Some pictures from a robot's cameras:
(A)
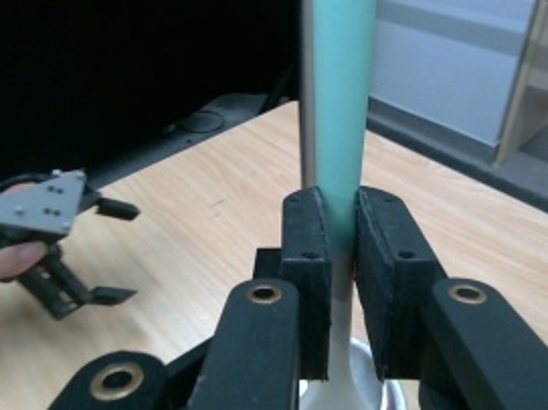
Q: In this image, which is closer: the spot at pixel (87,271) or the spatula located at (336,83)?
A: the spatula located at (336,83)
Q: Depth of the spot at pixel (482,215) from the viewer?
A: 54.0cm
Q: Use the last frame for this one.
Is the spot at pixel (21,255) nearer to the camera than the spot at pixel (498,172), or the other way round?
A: the spot at pixel (21,255)
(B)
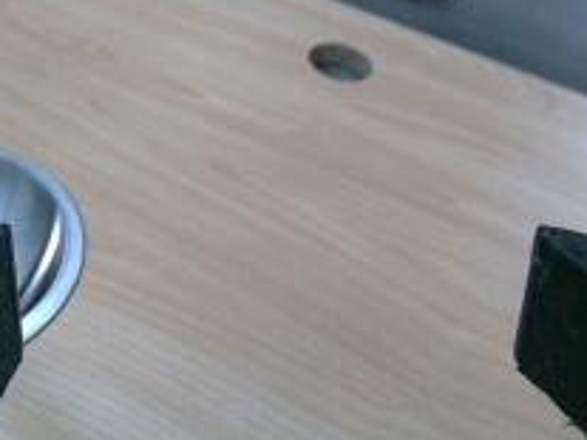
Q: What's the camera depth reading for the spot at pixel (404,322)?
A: 32.5cm
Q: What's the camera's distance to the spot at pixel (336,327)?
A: 31.2cm
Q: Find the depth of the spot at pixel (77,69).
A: 40.4cm
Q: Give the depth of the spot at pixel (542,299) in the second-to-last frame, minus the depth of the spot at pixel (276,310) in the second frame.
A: 12.5cm
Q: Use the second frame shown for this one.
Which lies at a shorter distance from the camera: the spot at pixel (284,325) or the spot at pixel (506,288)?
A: the spot at pixel (284,325)
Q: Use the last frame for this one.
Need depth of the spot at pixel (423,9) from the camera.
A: 183.6cm
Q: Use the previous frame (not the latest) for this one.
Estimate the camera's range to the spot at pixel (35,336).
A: 45.7cm
